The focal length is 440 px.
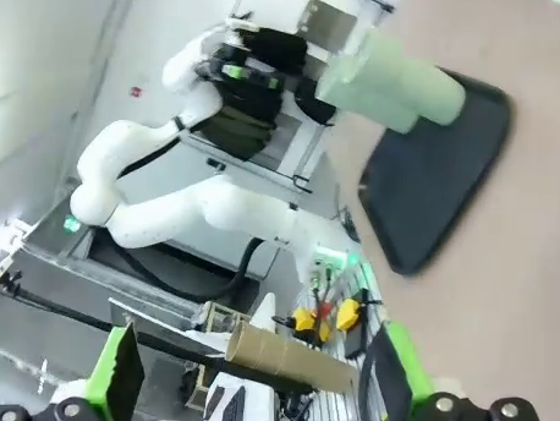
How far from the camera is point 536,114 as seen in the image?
0.41 metres

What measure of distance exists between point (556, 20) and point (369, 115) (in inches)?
13.72

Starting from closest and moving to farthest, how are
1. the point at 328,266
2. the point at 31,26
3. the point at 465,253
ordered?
the point at 465,253 → the point at 328,266 → the point at 31,26

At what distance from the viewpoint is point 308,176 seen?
4.71 m

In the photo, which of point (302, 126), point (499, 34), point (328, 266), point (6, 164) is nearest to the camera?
point (499, 34)

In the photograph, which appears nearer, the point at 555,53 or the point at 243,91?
the point at 555,53

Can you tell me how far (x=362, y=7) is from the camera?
398.2 cm

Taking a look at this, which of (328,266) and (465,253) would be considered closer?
(465,253)

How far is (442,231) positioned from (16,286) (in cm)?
67.3

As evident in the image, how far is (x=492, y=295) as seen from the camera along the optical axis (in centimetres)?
38.4

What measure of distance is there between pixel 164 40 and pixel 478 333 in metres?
4.25

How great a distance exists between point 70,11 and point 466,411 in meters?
3.51

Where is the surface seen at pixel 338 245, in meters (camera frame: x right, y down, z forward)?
(0.143, 0.085, 1.079)

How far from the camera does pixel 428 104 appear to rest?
0.57 metres

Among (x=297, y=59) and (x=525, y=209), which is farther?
(x=297, y=59)

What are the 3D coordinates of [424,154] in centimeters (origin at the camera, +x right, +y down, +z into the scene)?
(21.3, -8.1, 62.6)

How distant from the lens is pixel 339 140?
3.642 ft

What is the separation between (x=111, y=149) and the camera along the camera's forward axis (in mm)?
1044

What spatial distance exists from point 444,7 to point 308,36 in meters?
3.59

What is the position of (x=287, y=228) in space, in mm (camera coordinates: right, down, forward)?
(19, 43, 1064)

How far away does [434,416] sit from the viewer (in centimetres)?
9.8

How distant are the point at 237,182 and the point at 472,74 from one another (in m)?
4.15

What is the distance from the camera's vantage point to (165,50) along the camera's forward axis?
4055 mm
